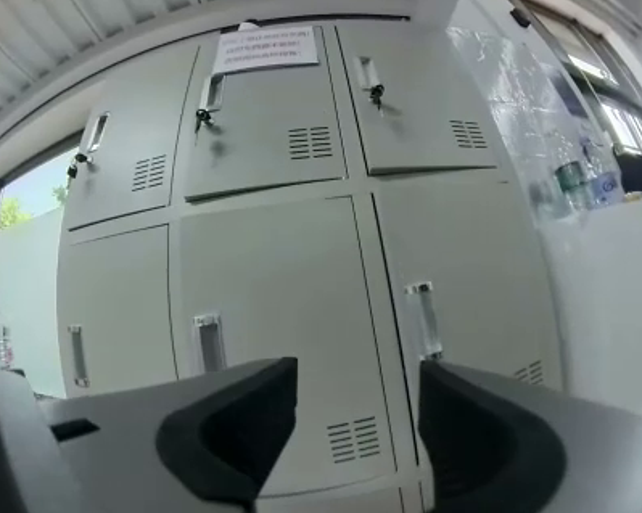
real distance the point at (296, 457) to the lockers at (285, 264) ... 0.270 m
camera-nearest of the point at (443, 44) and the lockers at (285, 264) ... the lockers at (285, 264)
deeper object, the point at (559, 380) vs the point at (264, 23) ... the point at (264, 23)
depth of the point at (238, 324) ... 0.322 m
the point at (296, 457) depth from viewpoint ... 0.286 m
